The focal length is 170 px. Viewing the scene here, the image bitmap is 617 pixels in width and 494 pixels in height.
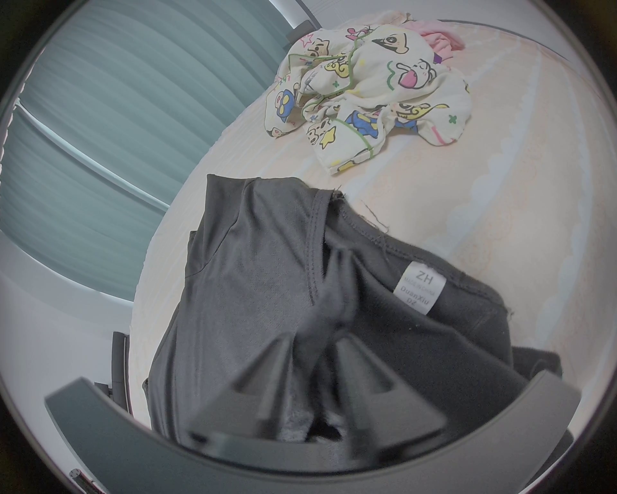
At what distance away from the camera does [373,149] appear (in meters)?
0.118

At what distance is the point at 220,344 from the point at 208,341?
0.088ft

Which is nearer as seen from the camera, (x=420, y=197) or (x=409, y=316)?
(x=409, y=316)

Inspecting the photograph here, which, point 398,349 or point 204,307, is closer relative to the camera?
point 398,349

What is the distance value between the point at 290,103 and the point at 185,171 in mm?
1394

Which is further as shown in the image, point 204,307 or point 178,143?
point 178,143

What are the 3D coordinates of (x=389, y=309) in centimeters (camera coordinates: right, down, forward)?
(3.9, 3.0, 7.2)

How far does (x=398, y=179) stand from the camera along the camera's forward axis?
0.108m

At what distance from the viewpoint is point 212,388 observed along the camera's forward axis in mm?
124

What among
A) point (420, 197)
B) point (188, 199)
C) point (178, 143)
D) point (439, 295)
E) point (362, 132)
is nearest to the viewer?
point (439, 295)

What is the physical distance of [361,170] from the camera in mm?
128

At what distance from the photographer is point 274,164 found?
0.217 metres

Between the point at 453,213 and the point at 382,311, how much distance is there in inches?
2.88

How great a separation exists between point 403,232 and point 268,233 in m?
0.110

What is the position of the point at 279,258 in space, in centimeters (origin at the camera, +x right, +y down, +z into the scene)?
(-2.3, 0.9, 13.2)

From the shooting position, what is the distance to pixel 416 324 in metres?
0.065

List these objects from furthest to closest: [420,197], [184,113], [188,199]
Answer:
1. [184,113]
2. [188,199]
3. [420,197]

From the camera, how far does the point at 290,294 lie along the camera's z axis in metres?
0.115

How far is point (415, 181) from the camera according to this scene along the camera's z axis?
0.100 metres

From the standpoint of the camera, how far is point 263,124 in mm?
357

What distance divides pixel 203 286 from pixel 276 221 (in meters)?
0.136

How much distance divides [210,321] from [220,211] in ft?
0.466

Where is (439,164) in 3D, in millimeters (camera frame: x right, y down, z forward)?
(94, -59, 93)
